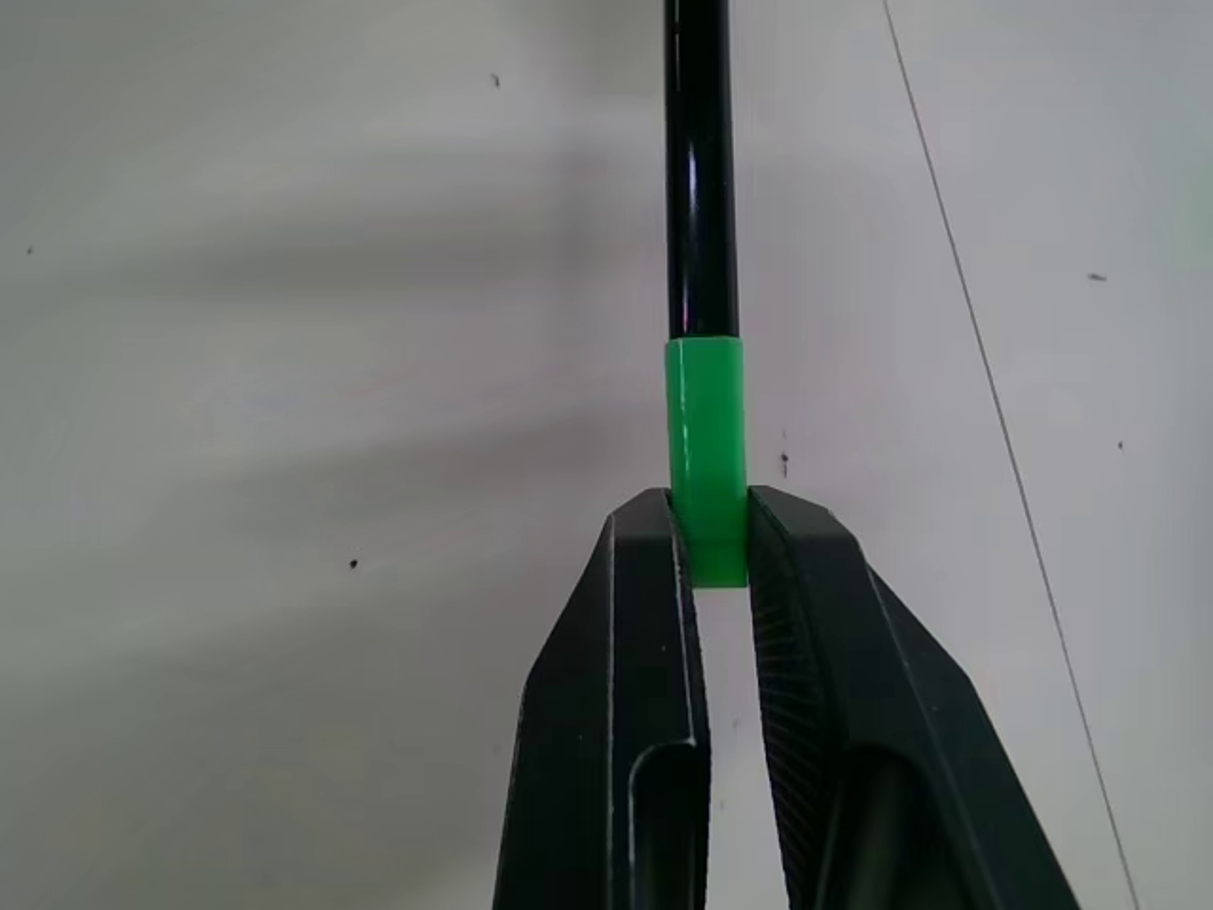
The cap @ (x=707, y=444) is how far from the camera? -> roughly 0.097 m
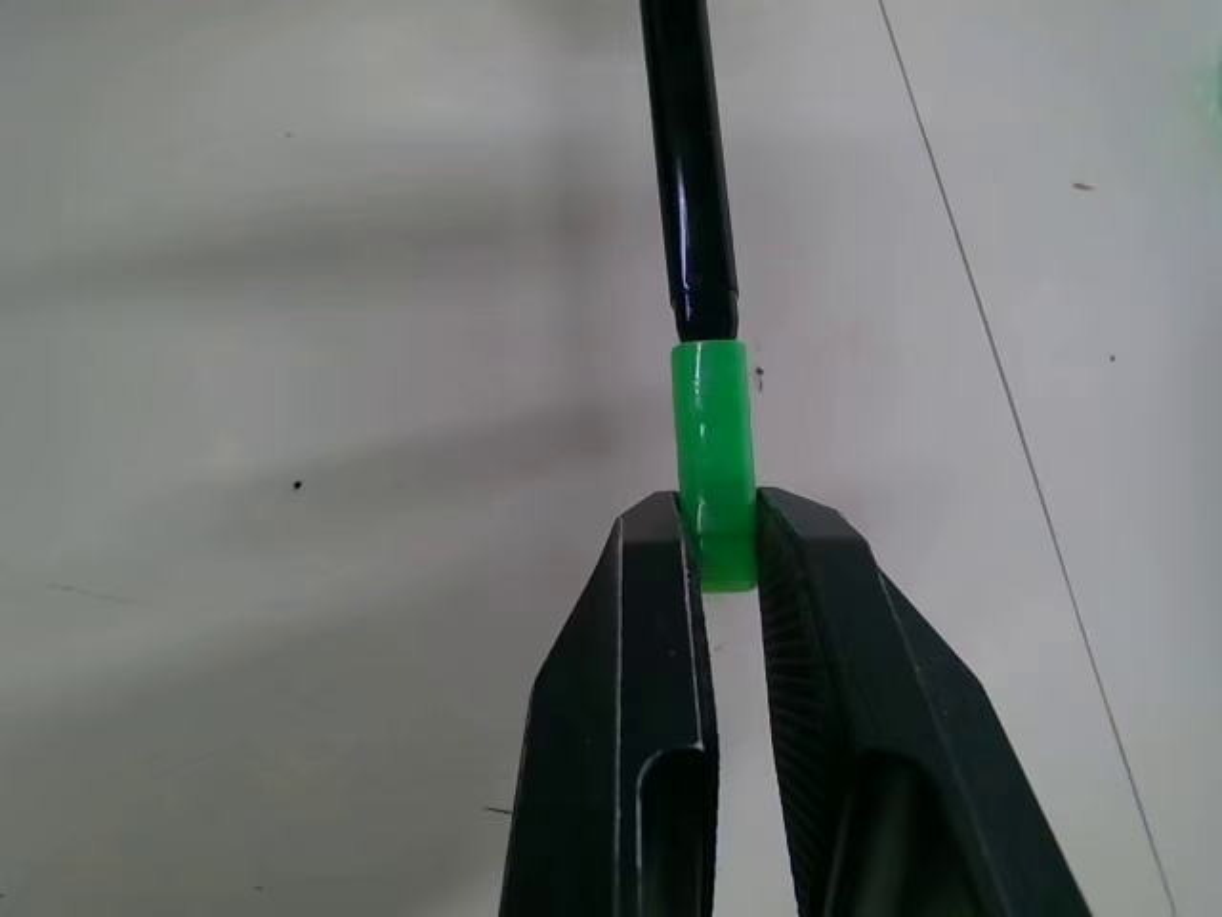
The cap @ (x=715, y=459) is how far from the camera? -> roughly 0.097 m
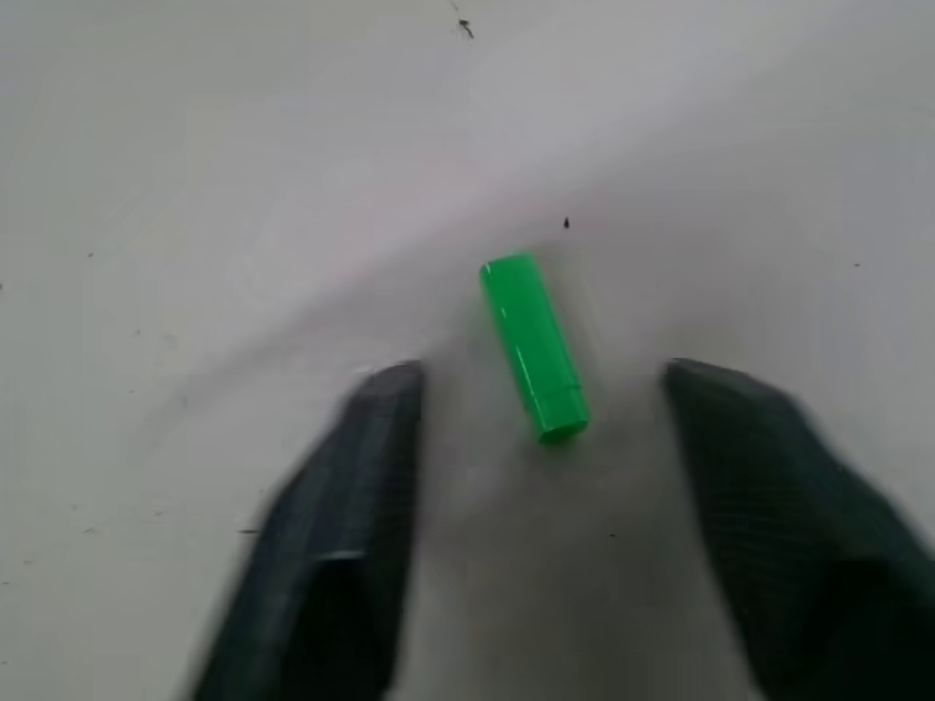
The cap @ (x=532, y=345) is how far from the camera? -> roughly 0.101 m
